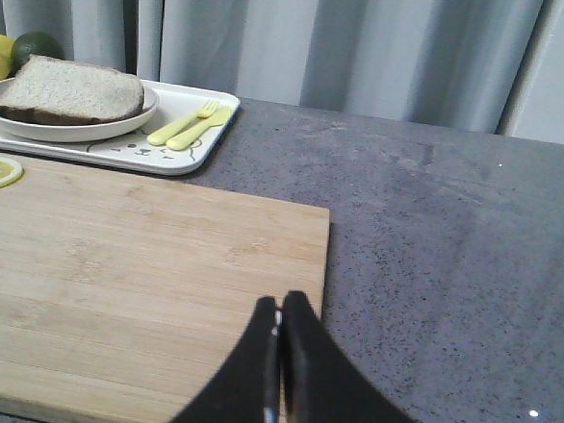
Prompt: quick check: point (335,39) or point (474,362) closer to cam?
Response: point (474,362)

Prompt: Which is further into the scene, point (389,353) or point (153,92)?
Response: point (153,92)

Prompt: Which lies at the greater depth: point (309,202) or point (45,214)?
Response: point (309,202)

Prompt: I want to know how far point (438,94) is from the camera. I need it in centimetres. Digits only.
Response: 74.5

